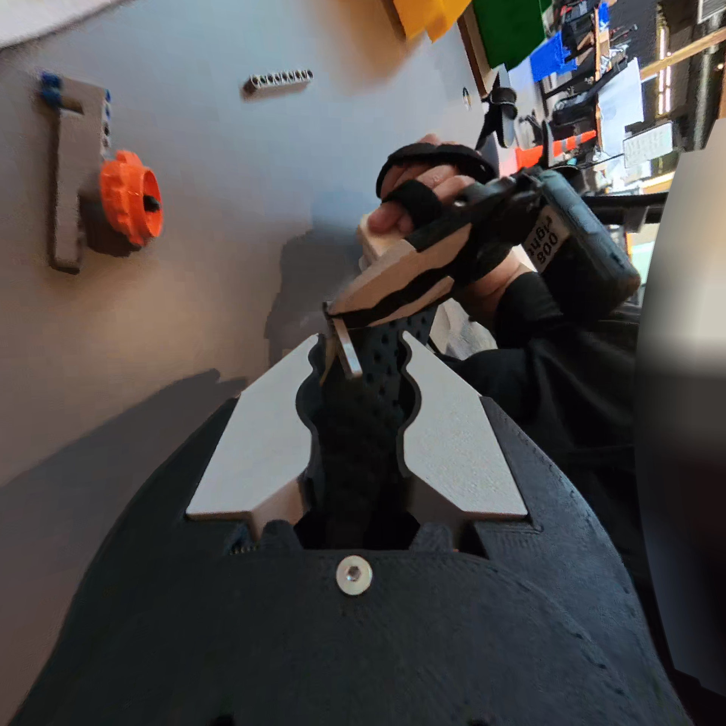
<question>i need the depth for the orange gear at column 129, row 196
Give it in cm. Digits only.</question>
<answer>13.4</answer>
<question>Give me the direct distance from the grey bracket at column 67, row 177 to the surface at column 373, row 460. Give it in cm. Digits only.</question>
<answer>25.6</answer>
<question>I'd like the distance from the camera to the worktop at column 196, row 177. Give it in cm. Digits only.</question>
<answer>18.6</answer>
